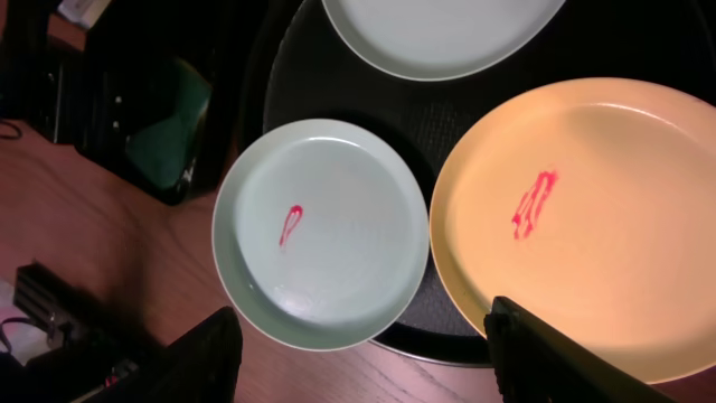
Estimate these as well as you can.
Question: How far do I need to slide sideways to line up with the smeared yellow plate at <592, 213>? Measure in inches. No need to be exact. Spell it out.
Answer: six inches right

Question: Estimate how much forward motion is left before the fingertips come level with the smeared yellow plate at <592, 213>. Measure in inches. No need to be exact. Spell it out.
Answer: five inches

